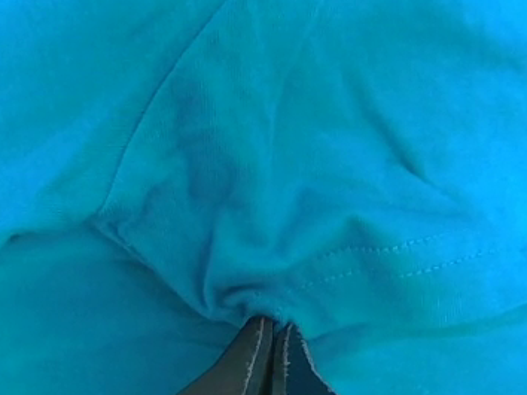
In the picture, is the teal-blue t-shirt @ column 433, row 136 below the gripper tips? No.
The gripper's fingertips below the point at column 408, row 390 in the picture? No.
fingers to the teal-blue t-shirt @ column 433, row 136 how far Estimated at 67 mm.
